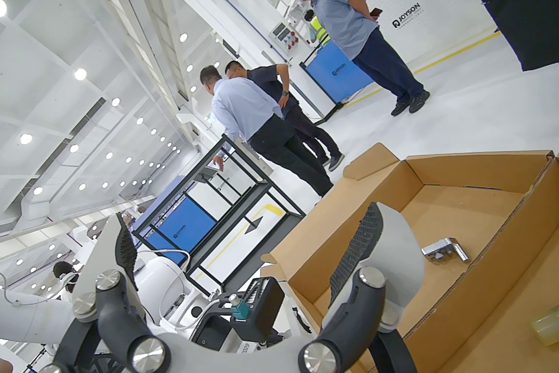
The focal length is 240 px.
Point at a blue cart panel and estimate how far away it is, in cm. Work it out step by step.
Position in the image: (338, 71)
Edges: (317, 53), (355, 93)
Size in the image = sqrt((355 - 317)^2 + (93 - 53)^2) = 55 px
Actual size: about 95.4 cm
Depth = focal length * actual size / size in the image = 240 * 95.4 / 55 = 416.3 cm
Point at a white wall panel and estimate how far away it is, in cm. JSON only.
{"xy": [405, 17], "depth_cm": 258.9}
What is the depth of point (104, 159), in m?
5.590
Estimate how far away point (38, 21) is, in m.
2.638
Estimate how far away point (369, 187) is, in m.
0.468
